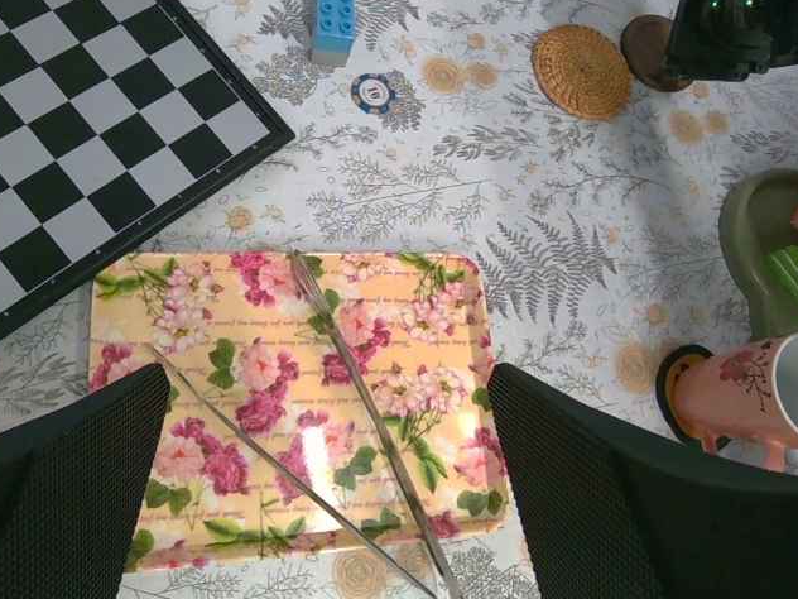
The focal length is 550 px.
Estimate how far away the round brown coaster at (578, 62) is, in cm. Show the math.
Physical size ~ 10.7 cm
Edges: (559, 26), (606, 119)
Size in the image = sqrt((606 - 559)**2 + (119 - 26)**2) = 104 px
Depth = focal length * physical size / size in the image = 550 * 10.7 / 104 = 56.6 cm
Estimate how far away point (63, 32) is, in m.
0.417
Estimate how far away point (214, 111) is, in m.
0.425
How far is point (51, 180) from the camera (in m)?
0.387
